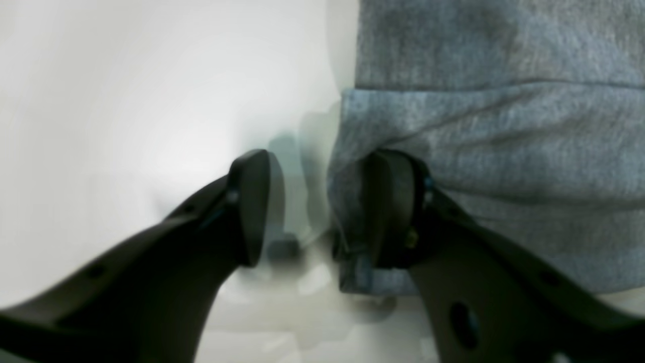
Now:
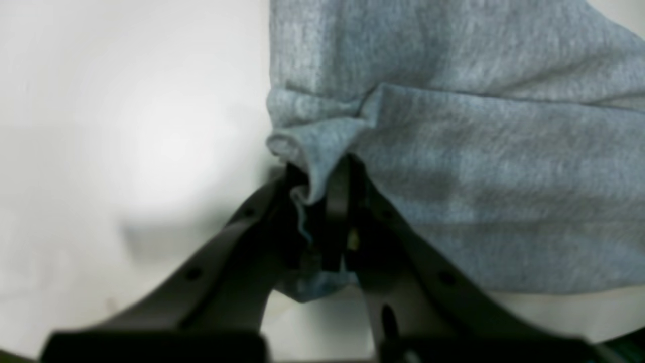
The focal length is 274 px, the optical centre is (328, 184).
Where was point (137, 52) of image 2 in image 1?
out of view
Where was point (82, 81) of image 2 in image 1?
out of view
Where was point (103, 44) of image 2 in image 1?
out of view
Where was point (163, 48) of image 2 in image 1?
out of view
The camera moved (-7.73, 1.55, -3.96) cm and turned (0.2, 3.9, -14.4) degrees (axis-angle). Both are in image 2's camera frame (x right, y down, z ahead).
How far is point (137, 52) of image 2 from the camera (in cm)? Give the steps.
In image 1: out of view, so can't triangulate
Estimated depth ≈ 12.2 cm
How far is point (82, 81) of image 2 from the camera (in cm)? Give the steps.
In image 1: out of view, so can't triangulate
Estimated depth ≈ 12.2 cm
